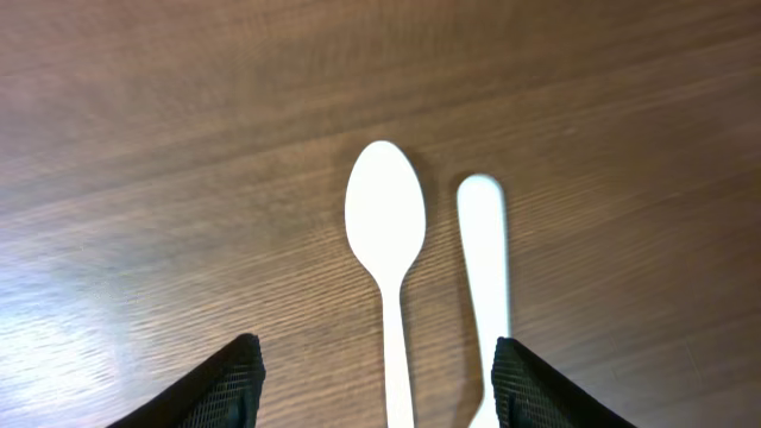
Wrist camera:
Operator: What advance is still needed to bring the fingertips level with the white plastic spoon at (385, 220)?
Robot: approx. 0.090 m
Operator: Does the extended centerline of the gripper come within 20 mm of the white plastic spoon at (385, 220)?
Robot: yes
